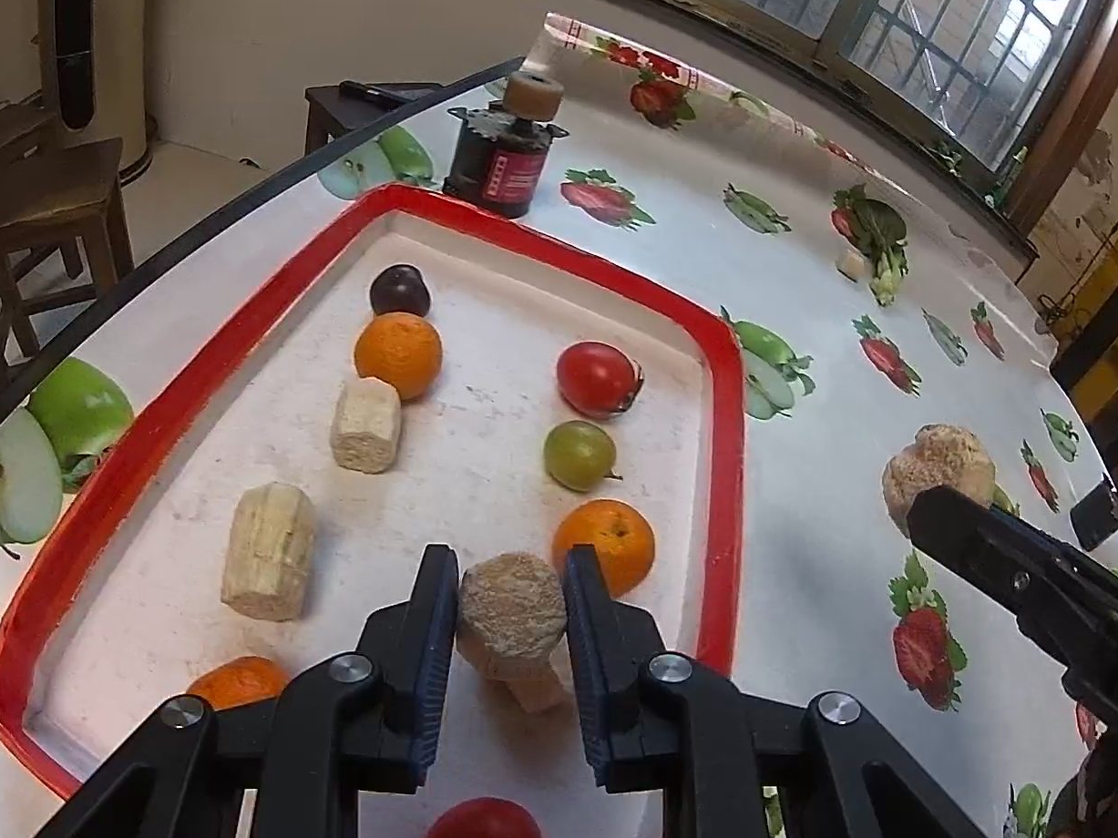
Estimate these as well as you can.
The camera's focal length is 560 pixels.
<question>Is it true that the green grape seen at (x=579, y=454) is closer to the camera than the dark jar?</question>
<answer>yes</answer>
<question>Which is nearer to bumping into the bottom border of the picture: the dark plum or the green grape seen at (x=579, y=454)?</question>
<answer>the green grape</answer>
<question>Which of the green grape seen at (x=579, y=454) or the dark plum would come nearer the other if slid rightward in the camera's view?</question>
<answer>the dark plum</answer>
<question>When the green grape seen at (x=579, y=454) and the dark plum are slid together sideways, which edge of the green grape seen at (x=579, y=454) makes contact, right or left?</question>
<answer>left</answer>
